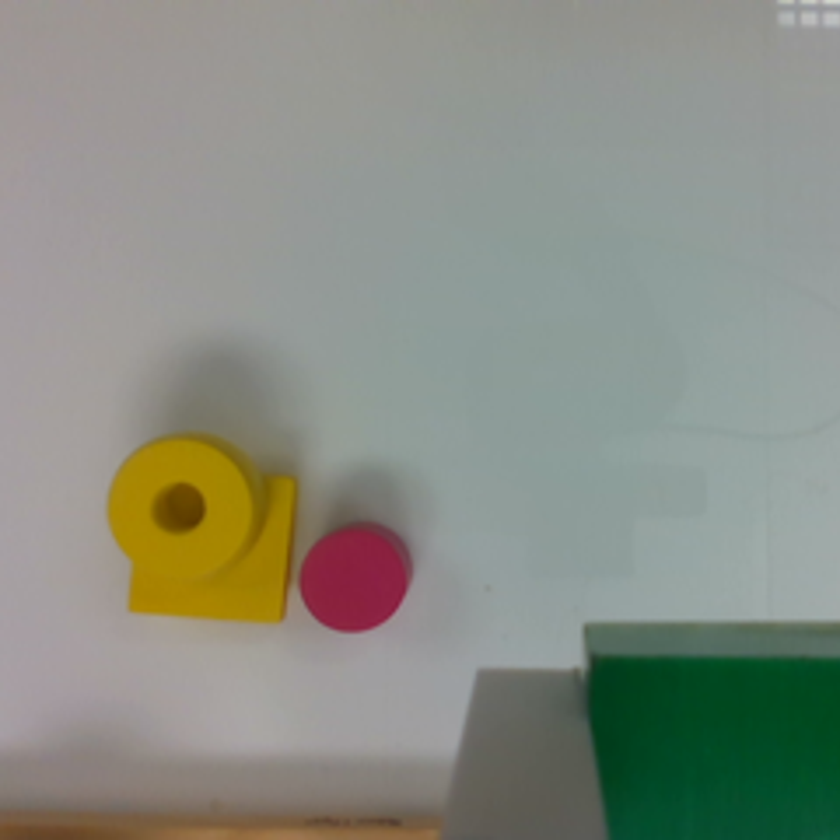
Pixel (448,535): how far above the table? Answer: 0 centimetres.
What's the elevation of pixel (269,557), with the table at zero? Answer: 2 centimetres.
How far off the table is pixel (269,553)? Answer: 2 centimetres.
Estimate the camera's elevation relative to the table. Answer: 38 centimetres.
